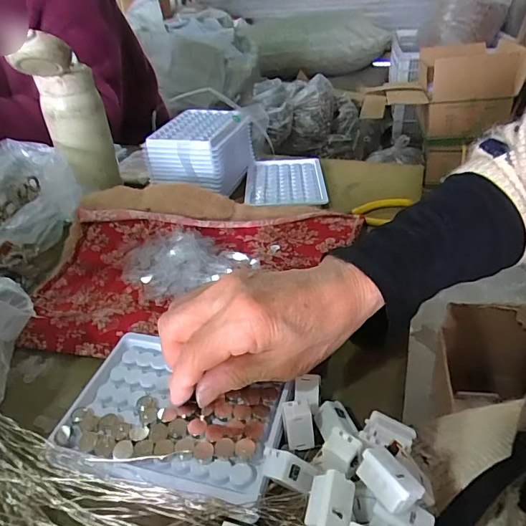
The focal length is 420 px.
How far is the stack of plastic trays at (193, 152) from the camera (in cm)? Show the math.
Opposite edges: (145, 153), (254, 153)
Physical span ≈ 14.1 cm
Span in pixels = 254 − 145 = 109 px
Distance = focal length × physical span ÷ span in pixels = 420 × 14.1 ÷ 109 = 54.3 cm
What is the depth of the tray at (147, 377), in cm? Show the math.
Opposite edges: (61, 419), (267, 481)
Physical span ≈ 13.4 cm
Span in pixels = √((267 − 61)² + (481 − 419)²) = 215 px
Distance = focal length × physical span ÷ span in pixels = 420 × 13.4 ÷ 215 = 26.2 cm
